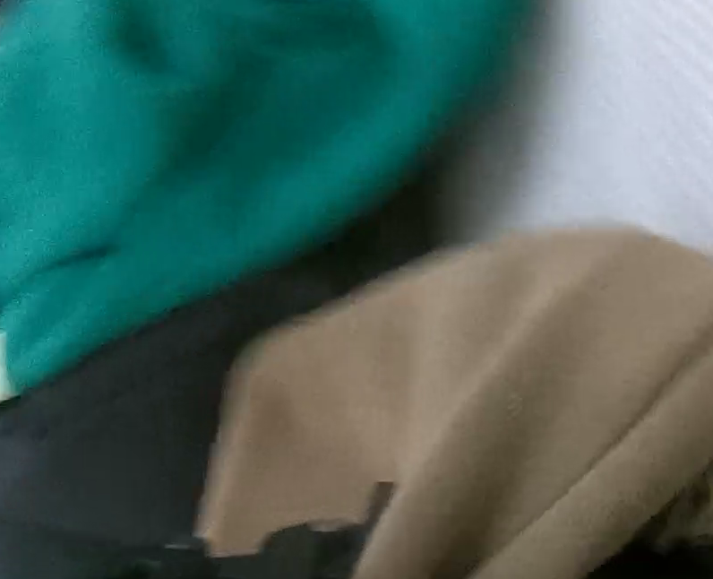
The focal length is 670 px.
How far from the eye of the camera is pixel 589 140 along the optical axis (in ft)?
0.64

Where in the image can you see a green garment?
[209,78]

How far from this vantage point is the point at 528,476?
0.08 metres

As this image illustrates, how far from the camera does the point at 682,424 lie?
77 millimetres

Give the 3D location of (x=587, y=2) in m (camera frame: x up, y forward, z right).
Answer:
(0.104, 0.212, 0.079)

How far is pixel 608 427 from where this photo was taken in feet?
0.27

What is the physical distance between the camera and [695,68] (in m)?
0.16

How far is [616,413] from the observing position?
81mm

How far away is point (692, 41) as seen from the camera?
0.17 meters

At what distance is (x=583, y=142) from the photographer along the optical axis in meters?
0.20

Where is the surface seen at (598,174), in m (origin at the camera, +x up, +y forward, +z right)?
(0.035, 0.188, 0.071)

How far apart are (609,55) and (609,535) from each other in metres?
0.17
